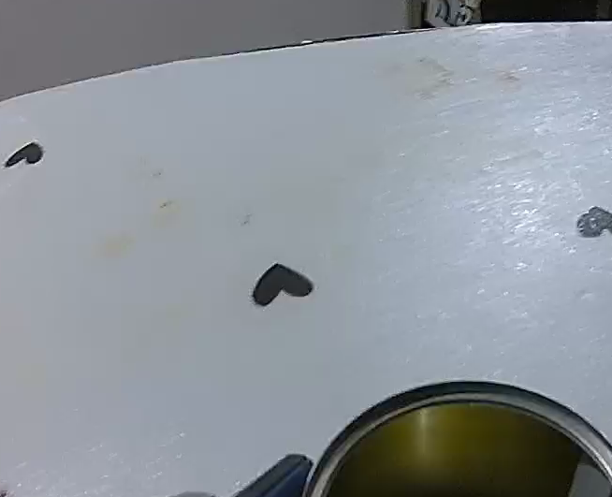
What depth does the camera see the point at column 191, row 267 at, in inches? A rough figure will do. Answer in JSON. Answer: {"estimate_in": 13}
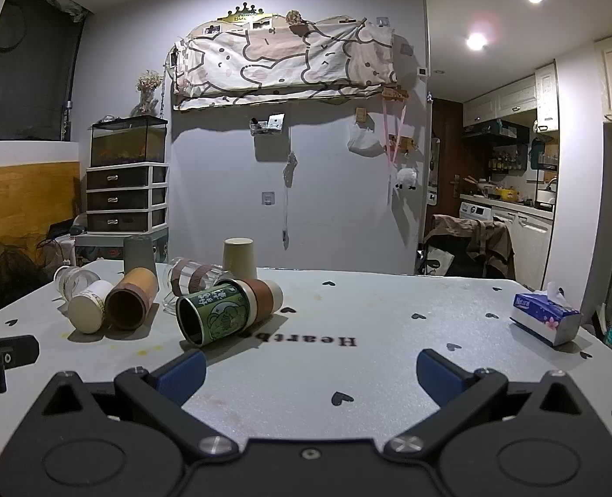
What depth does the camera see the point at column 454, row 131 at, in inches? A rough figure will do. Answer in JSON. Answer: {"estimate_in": 128}
